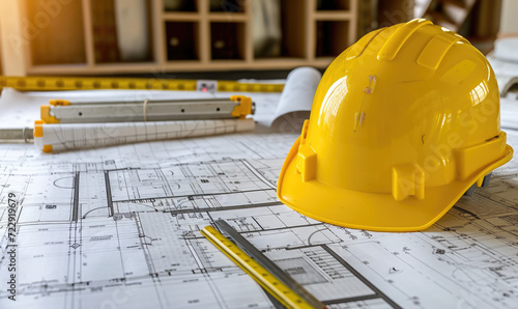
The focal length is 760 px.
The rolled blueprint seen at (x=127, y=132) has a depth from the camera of 113.1 cm.
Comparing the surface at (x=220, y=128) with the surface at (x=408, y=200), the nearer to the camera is the surface at (x=408, y=200).
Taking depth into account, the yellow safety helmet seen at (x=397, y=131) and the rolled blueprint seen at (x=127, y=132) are 45.4 cm apart.
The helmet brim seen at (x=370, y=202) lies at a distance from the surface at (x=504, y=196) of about 18.3 cm.
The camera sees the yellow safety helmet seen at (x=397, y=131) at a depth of 84.0 cm.
